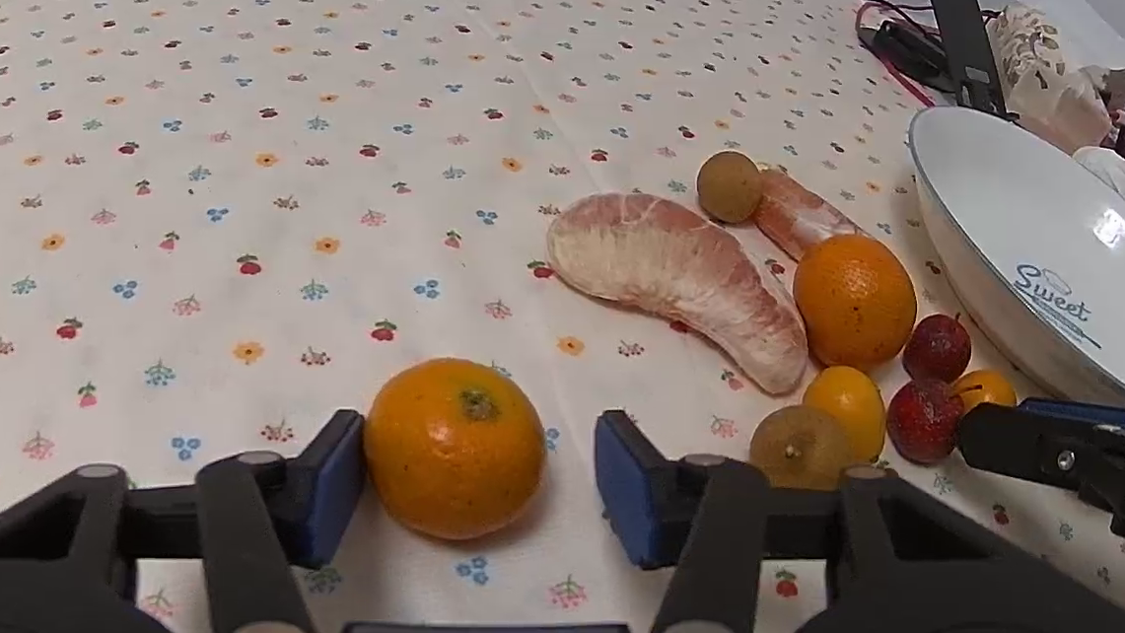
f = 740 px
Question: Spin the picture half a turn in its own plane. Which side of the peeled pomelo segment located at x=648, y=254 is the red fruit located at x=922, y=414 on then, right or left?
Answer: left

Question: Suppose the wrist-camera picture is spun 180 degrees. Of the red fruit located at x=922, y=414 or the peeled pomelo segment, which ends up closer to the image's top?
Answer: the red fruit

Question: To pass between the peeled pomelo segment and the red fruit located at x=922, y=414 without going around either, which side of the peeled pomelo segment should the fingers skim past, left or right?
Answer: right

